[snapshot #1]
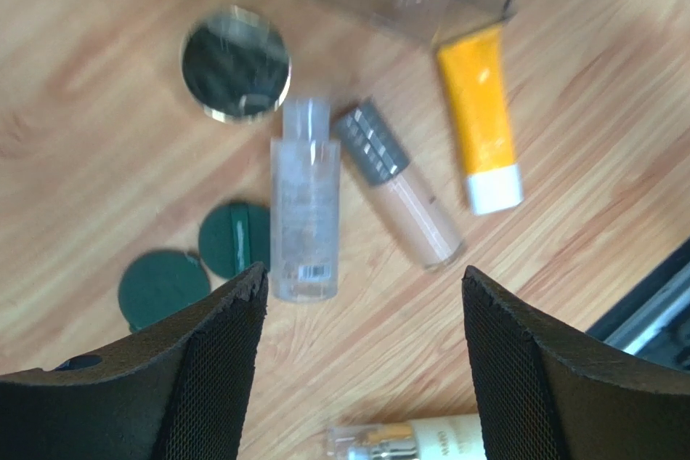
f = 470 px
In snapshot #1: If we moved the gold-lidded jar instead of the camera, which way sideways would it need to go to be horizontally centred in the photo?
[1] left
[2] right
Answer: [2] right
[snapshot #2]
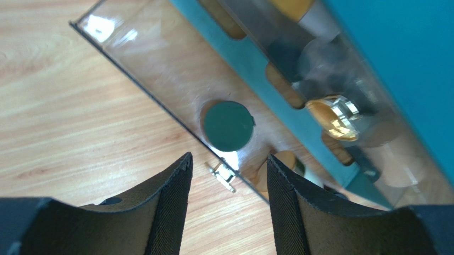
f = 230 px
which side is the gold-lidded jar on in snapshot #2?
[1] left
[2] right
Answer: [2] right
